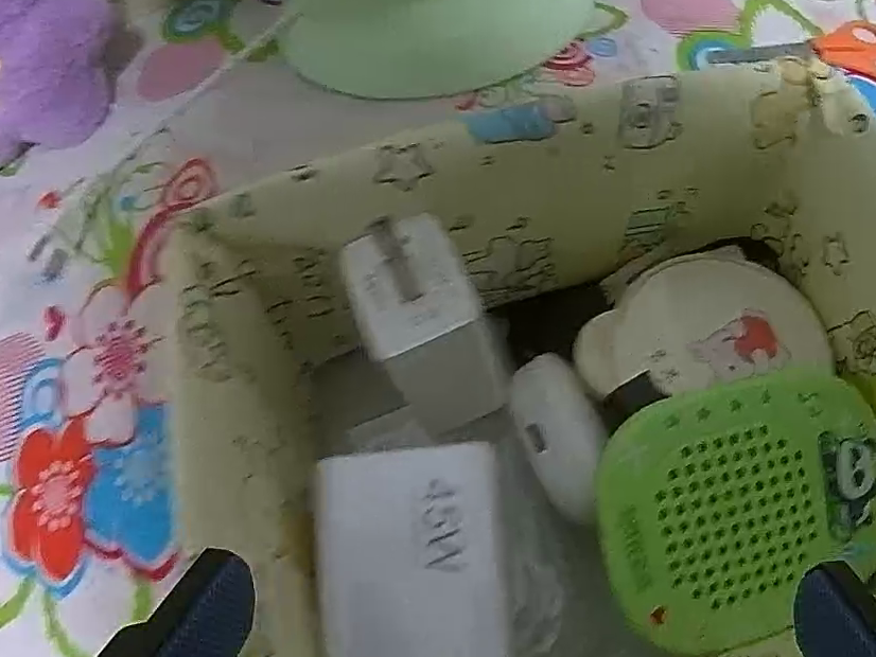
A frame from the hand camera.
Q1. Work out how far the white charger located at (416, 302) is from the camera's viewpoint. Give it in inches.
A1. About 6.0 inches

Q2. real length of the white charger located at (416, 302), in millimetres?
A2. About 59 millimetres

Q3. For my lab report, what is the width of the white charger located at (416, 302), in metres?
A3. About 0.029 metres

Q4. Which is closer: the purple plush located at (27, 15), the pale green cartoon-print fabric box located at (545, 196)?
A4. The pale green cartoon-print fabric box

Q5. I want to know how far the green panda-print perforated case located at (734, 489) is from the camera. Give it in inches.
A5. About 6.5 inches

